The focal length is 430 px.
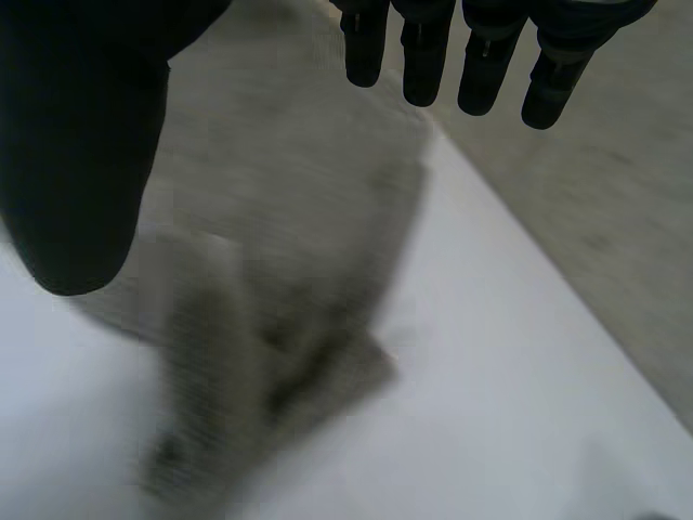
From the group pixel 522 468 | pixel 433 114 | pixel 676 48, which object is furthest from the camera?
pixel 433 114

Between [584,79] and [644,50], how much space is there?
0.07m

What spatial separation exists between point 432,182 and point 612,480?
0.38m

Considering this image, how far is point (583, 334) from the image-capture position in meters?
0.56

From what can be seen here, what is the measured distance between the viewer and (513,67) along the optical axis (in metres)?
0.68

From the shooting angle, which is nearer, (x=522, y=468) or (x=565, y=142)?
(x=522, y=468)

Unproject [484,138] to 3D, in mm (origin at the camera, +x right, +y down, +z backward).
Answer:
(242, -202, -727)

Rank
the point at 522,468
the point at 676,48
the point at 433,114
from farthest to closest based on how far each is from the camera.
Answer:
the point at 433,114
the point at 676,48
the point at 522,468

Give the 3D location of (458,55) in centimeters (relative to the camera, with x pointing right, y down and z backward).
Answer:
(20.3, -35.2, -74.4)

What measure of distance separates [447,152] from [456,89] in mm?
133

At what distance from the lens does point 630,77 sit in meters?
0.58

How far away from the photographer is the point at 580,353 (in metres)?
0.52

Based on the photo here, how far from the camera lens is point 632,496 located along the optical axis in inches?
15.07

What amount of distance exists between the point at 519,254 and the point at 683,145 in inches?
9.58

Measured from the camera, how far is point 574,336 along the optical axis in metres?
0.54

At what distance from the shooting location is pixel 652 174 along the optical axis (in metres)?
0.57

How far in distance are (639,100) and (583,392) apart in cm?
40.5

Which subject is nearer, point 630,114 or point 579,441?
point 579,441

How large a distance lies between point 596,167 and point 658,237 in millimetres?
128

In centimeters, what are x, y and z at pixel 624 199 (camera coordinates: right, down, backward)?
(39.6, -8.0, -59.6)

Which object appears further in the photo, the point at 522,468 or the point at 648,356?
the point at 648,356

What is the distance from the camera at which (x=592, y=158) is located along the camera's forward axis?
2.027 ft

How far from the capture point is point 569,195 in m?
0.64
